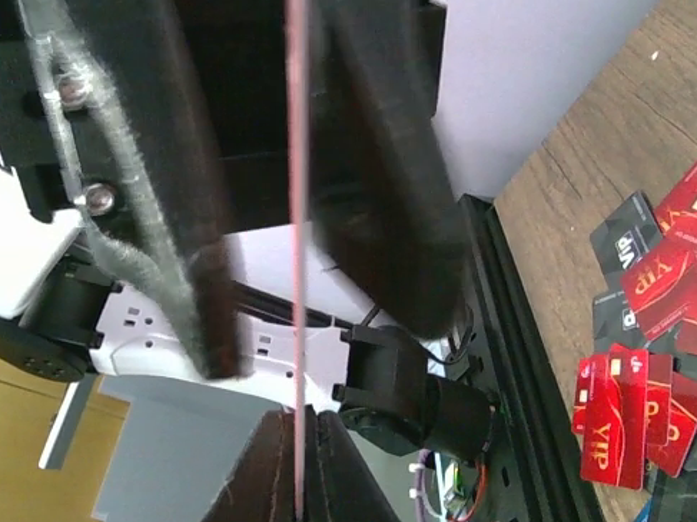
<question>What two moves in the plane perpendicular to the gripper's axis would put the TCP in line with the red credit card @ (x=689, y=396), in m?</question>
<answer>right by 0.222 meters, down by 0.141 meters</answer>
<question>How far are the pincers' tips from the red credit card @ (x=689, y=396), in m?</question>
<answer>~0.317 meters</answer>
